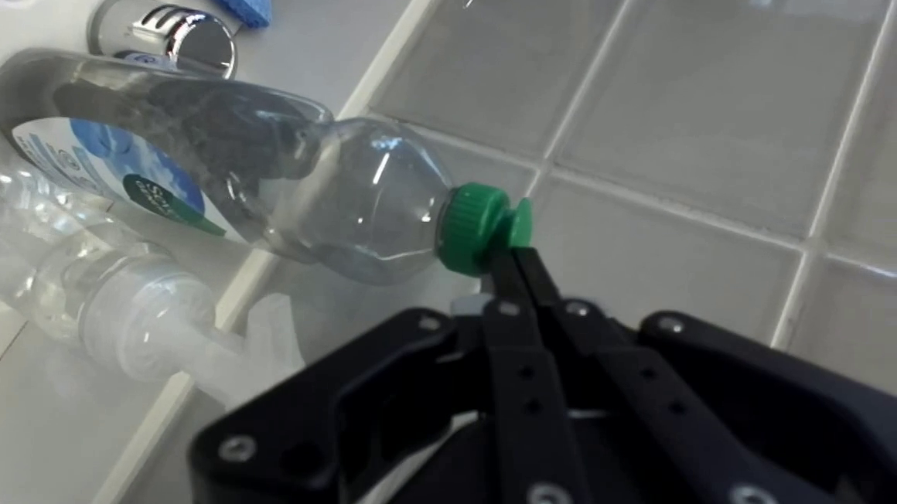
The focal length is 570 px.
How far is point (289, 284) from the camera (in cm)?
26.0
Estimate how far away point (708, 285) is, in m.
0.209
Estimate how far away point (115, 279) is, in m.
0.196
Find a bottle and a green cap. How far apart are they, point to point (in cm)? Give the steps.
Bottle: at (225, 153), depth ≈ 18.6 cm
Green cap: at (479, 230), depth ≈ 17.0 cm
Difference in the image plane ≈ 8.5 cm
Depth difference = 18.6 - 17.0 = 1.6 cm
Straight-line distance = √(difference in the image plane² + depth difference²) = √(8.5² + 1.6²) = 8.6 cm
